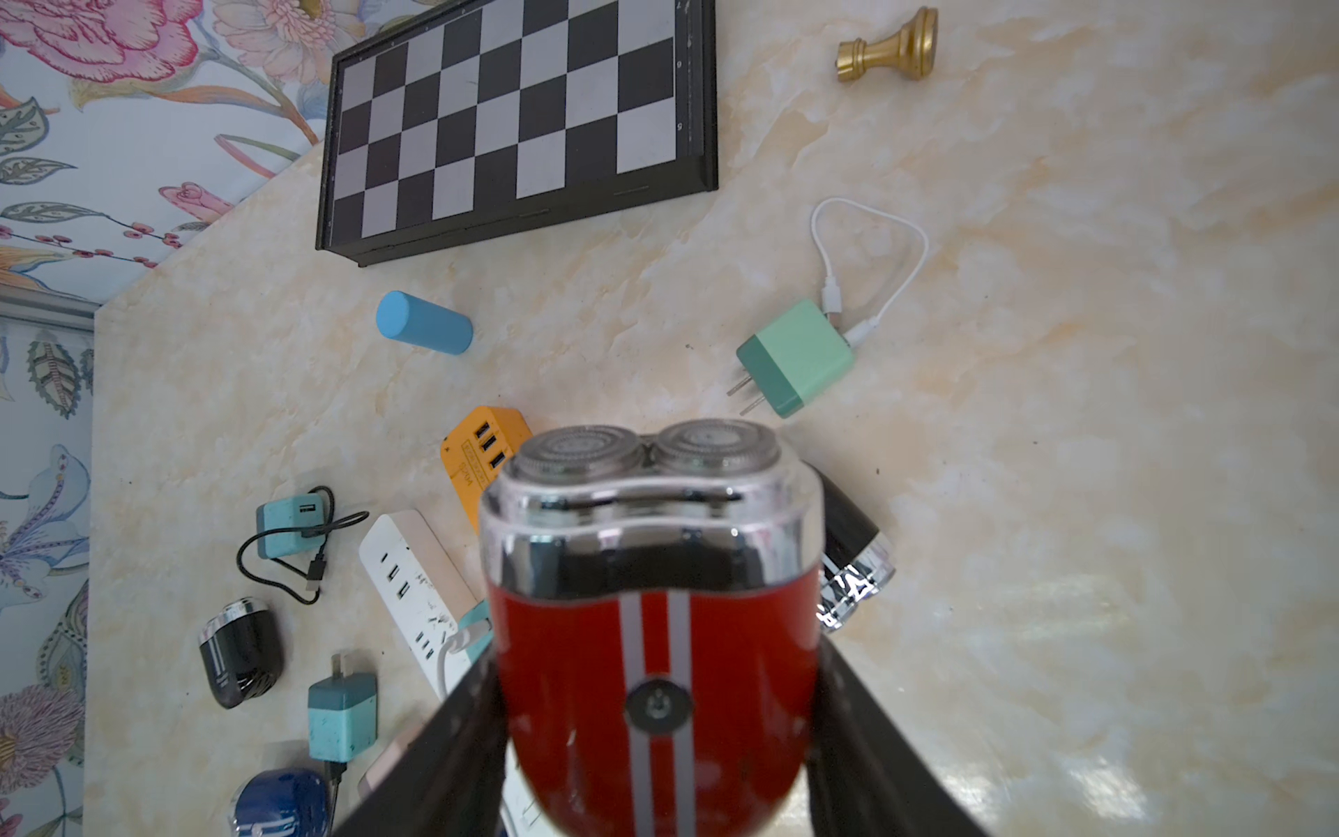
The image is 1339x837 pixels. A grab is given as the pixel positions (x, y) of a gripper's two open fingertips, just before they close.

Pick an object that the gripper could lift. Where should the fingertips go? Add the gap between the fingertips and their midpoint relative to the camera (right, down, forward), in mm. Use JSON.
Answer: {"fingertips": [[248, 590], [266, 706]], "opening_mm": 90, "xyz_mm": [-332, 191, 392]}

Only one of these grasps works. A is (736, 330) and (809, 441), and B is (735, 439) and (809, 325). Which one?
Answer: A

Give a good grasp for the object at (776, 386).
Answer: [[749, 401], [853, 329]]

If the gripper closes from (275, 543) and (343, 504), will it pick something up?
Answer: Yes

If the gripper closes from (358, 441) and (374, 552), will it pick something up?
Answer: No

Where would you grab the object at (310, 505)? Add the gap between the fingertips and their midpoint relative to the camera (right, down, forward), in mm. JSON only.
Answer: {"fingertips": [[321, 478], [326, 557]], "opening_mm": 59, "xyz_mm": [-269, 88, 382]}

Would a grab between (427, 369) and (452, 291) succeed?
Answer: Yes

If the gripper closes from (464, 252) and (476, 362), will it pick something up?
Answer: No

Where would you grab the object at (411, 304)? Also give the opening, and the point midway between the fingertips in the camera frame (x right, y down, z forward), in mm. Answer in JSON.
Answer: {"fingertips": [[418, 363], [441, 289]], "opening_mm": 51, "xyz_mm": [-159, -50, 334]}

